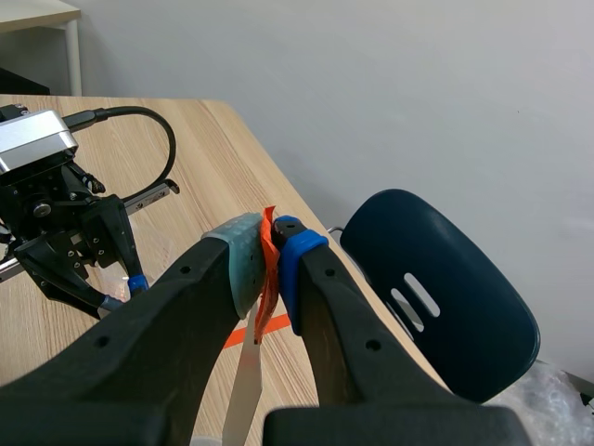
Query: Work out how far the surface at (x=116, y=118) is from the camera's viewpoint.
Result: approximately 780 millimetres
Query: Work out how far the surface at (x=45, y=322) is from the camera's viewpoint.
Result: approximately 436 millimetres
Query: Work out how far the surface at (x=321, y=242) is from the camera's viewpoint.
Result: approximately 105 millimetres
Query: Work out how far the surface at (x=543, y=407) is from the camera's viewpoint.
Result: approximately 1333 millimetres
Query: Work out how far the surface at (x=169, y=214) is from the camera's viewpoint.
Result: approximately 630 millimetres
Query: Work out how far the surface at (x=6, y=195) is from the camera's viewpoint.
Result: approximately 223 millimetres
